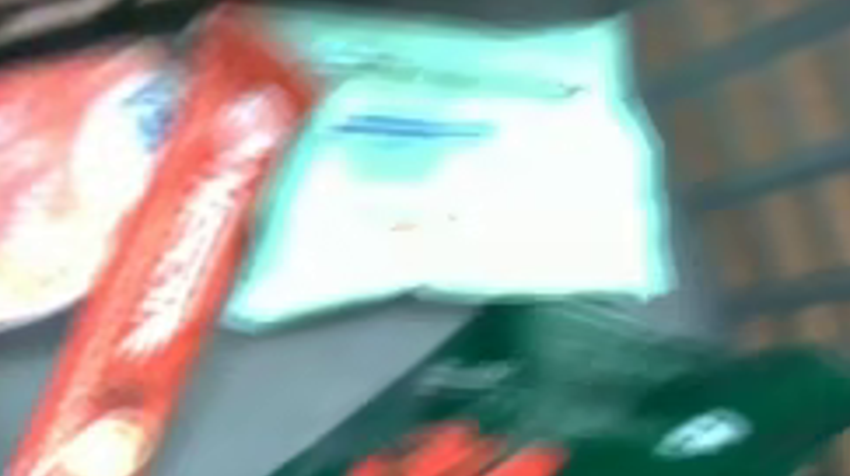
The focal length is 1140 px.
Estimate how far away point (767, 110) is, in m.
0.31
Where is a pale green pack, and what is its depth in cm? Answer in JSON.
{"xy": [466, 180], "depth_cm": 30.3}
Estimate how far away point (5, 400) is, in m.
0.27
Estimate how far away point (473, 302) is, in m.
0.33
